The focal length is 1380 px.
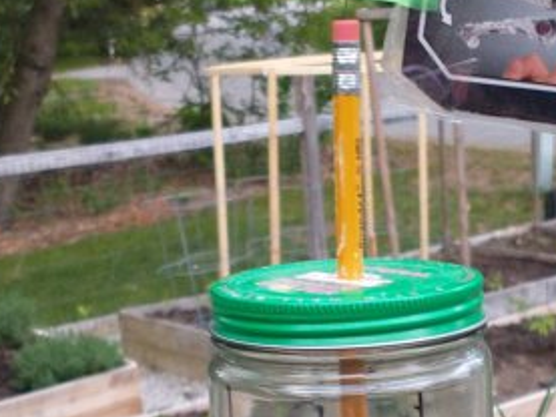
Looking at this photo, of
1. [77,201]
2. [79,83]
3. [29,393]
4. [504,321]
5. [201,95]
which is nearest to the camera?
[29,393]

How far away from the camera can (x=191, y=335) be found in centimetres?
682

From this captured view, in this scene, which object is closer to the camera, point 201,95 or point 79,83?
point 201,95

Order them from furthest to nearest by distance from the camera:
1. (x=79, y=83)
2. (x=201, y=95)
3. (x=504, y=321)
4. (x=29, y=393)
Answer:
1. (x=79, y=83)
2. (x=201, y=95)
3. (x=504, y=321)
4. (x=29, y=393)

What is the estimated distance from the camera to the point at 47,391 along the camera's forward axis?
5690 millimetres

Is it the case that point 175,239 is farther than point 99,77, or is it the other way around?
point 99,77

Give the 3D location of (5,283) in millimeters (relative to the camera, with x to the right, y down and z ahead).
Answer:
(-1793, 496, 9149)

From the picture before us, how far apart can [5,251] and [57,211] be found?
0.71m

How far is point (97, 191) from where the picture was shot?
10.9m

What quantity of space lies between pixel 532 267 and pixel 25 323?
3.26 m

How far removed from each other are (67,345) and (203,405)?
0.67m

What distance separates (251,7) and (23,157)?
756 centimetres

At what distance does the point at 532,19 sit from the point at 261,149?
1065cm

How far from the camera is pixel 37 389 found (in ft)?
18.9

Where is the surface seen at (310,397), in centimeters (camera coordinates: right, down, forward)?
(3, 18, 127)

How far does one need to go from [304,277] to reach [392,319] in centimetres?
15

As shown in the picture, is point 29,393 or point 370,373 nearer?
point 370,373

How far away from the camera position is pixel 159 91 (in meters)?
21.0

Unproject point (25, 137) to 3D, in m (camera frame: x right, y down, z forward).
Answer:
(-2.17, -0.61, 11.96)

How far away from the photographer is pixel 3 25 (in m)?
13.2

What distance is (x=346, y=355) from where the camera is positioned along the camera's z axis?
46.6 inches

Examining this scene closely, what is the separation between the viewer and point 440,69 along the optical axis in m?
1.10

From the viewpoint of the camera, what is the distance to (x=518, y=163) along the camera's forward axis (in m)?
13.2
